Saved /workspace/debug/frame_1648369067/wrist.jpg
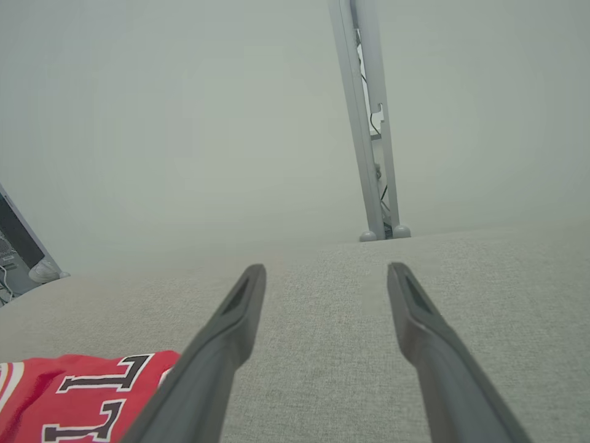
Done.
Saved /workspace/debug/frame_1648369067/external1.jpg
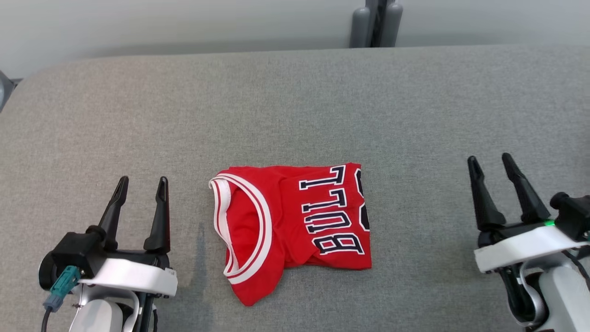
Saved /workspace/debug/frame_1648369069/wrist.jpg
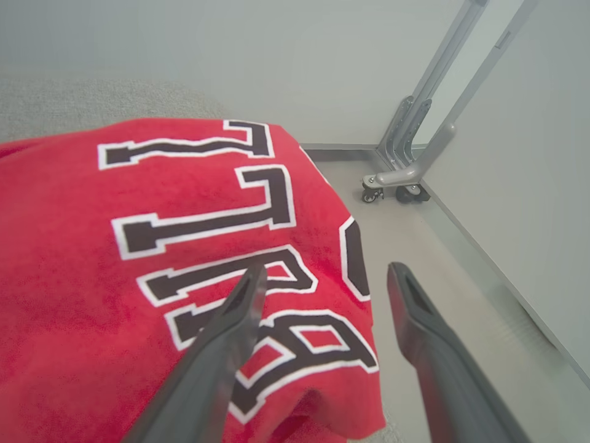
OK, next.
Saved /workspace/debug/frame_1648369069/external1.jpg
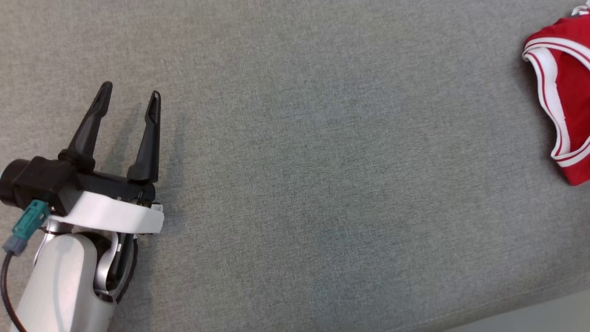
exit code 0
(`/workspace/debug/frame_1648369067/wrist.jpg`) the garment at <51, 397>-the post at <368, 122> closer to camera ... garment
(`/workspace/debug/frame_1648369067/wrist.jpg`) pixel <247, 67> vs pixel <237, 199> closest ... pixel <247, 67>
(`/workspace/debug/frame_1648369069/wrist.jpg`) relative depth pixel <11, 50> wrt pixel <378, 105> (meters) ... -0.281
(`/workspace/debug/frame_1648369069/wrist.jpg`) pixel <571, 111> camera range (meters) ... 0.448
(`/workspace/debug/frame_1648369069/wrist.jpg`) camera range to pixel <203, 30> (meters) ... 0.527
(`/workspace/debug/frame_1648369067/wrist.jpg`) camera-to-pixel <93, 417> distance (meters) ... 0.192
